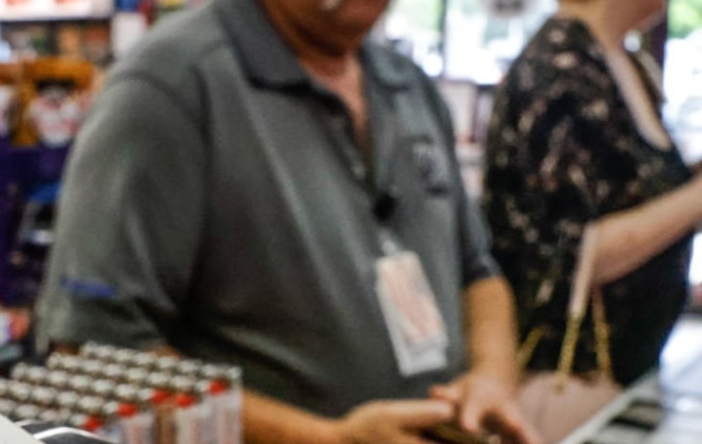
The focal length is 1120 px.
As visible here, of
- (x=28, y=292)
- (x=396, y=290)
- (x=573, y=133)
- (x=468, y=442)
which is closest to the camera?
(x=468, y=442)

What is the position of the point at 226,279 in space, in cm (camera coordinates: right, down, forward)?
(-18, 9, 164)

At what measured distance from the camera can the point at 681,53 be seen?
637cm

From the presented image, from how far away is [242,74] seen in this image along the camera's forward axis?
1664mm

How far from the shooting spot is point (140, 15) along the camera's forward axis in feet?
24.5

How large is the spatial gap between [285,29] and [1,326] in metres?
3.04

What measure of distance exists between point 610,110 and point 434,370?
885 mm

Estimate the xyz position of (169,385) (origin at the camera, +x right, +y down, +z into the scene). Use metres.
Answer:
(-0.17, 0.15, 1.05)

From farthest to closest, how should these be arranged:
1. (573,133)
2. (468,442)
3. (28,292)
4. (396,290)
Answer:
(28,292), (573,133), (396,290), (468,442)

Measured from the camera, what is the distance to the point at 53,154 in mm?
5824

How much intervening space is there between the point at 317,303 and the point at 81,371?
60 cm

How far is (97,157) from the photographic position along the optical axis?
1561 mm

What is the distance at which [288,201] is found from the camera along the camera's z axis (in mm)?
1630

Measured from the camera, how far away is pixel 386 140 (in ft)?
5.96

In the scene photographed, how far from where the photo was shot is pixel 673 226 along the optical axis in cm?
243

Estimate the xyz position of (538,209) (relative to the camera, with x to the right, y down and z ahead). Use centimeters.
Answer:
(41, -3, 243)

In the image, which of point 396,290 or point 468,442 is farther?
point 396,290

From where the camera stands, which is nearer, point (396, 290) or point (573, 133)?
point (396, 290)

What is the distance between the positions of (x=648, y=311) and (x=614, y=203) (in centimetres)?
34

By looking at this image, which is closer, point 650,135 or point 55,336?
point 55,336

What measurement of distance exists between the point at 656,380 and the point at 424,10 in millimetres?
4865

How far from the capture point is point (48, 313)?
1582 mm

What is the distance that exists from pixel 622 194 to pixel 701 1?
13.6ft
